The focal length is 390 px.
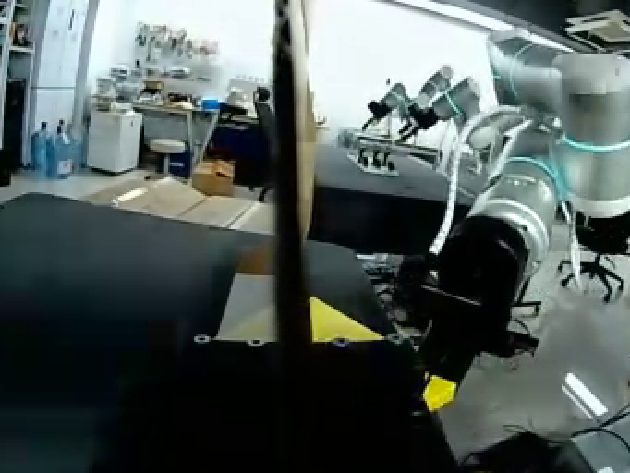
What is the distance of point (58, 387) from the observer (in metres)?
0.261

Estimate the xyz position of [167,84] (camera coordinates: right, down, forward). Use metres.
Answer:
(-1.877, -1.874, 4.398)

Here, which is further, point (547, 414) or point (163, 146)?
point (163, 146)

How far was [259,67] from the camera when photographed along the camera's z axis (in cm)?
448.4

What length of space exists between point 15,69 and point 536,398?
4704mm

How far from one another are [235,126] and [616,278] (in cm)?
412.8

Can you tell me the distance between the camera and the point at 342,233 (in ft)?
4.215

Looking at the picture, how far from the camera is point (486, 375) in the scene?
1.619 metres

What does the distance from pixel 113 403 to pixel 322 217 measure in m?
1.029

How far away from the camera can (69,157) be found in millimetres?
3130

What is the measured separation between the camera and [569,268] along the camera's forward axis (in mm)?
3145

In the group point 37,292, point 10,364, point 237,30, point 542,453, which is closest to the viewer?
point 10,364

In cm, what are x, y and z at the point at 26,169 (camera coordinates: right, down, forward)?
(-283.0, -52.5, 304.2)

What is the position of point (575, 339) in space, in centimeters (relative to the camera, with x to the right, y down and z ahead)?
(158.1, 71.0, 196.2)

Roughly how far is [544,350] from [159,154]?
3.872m

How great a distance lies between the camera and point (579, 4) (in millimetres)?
3761

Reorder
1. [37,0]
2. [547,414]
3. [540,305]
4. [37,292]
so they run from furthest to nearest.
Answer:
[37,0] > [540,305] > [547,414] > [37,292]

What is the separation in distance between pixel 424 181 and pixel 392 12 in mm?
3975

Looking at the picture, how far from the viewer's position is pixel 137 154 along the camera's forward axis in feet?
12.482

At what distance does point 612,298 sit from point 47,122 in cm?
546.4

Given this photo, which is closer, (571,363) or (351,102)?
(571,363)

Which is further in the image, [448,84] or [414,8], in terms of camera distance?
[414,8]

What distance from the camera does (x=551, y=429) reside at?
1.250 metres
